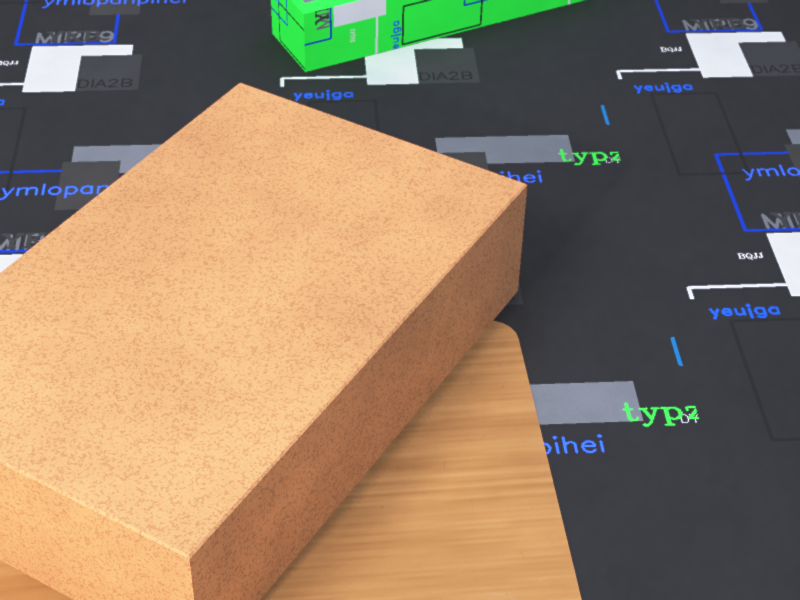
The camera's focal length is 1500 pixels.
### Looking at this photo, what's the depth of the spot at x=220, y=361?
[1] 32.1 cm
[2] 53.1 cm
2

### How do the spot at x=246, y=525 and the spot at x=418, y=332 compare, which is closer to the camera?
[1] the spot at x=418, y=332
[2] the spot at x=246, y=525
2

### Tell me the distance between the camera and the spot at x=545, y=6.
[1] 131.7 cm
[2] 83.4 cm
2

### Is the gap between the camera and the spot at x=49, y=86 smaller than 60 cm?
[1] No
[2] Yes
1

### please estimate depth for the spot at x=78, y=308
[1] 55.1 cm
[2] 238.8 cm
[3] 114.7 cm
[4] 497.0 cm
1

